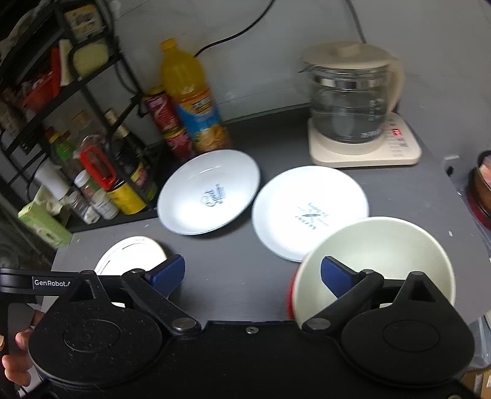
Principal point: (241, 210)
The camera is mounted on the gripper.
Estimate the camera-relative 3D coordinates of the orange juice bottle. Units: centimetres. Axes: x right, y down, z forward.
(-12.0, -21.7, 35.4)
